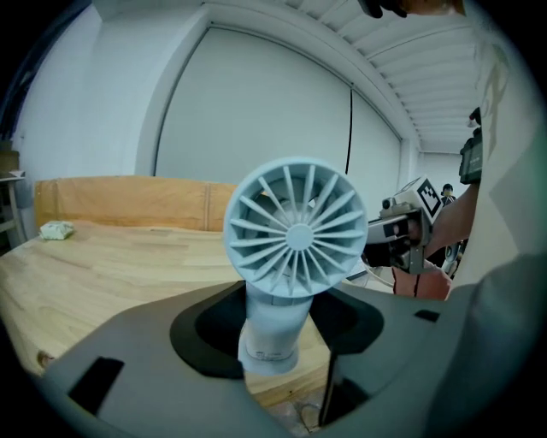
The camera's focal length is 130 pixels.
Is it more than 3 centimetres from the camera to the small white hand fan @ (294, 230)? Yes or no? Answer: yes
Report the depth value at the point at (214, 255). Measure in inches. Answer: 17.4
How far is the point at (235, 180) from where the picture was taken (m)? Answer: 0.940
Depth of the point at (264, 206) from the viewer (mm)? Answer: 68
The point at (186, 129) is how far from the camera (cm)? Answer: 72.1
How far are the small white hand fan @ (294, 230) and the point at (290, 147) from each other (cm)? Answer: 115.8
